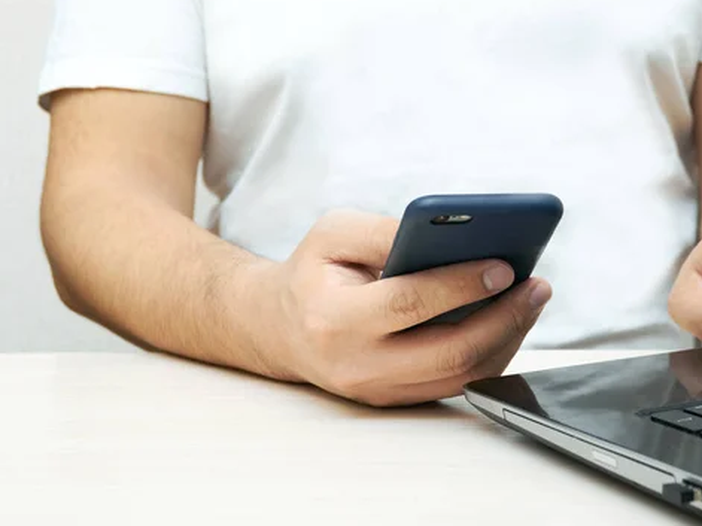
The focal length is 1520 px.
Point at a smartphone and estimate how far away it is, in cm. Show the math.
Position in the image: (473, 236)
Edges: (391, 252), (561, 218)
Span in the image = sqrt((561 - 391)**2 + (252 - 218)**2) = 173 px
Real span ~ 8.3 cm
Distance from the camera = focal length * real span / span in the image = 1520 * 8.3 / 173 = 72.9 cm
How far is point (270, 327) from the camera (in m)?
0.857
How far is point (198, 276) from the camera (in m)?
0.977
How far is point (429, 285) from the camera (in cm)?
75.2
